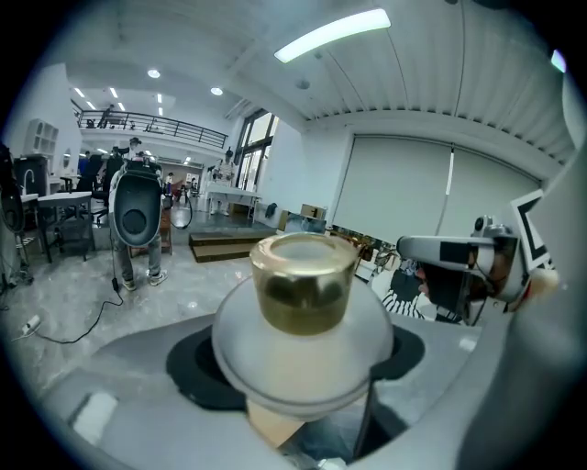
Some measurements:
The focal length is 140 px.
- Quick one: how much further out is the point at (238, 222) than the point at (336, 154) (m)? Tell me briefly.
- Roughly 0.64 m.
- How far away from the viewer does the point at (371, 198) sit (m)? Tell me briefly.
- Approximately 2.05 m.
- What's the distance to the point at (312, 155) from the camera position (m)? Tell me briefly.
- Close to 2.52 m.
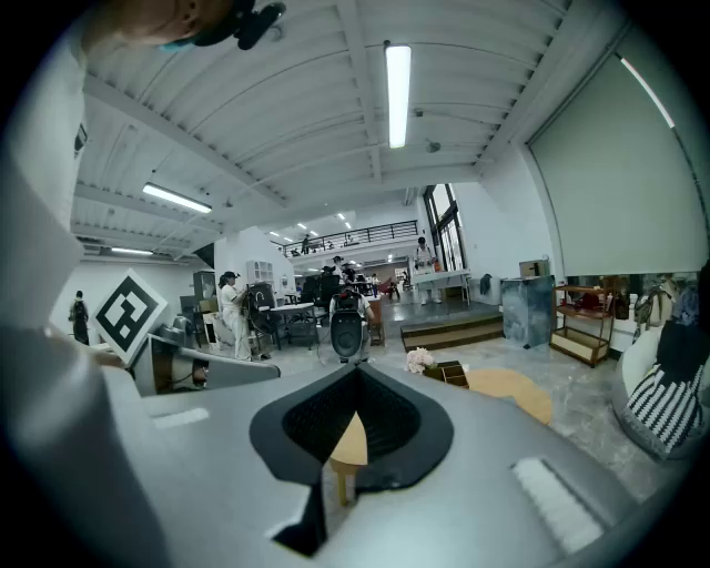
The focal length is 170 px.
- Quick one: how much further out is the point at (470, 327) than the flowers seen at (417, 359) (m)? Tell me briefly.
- Roughly 1.46 m.
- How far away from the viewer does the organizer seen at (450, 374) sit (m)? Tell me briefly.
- Approximately 0.66 m.
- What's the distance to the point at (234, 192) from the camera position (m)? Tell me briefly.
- Close to 2.29 m.
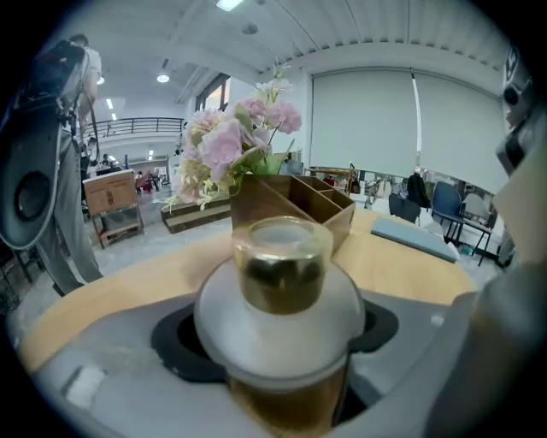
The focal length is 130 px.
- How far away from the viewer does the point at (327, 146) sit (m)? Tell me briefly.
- Approximately 1.83 m.
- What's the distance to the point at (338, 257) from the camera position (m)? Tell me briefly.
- Close to 0.19 m.
